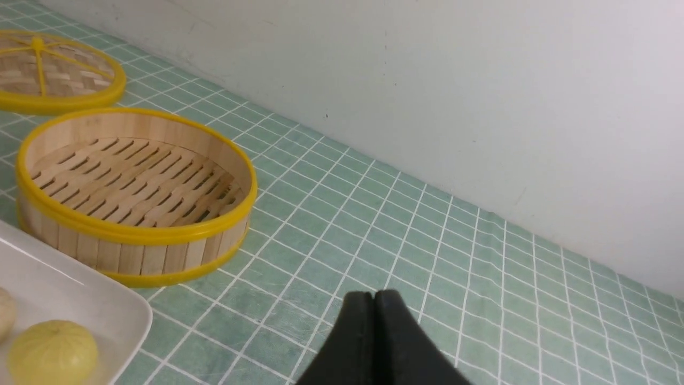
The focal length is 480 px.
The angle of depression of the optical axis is 31°.
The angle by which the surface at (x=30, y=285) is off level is 9°.
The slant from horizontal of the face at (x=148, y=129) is 81°.
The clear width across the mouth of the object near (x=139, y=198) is 8.3 in.
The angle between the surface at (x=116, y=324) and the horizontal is 29°.
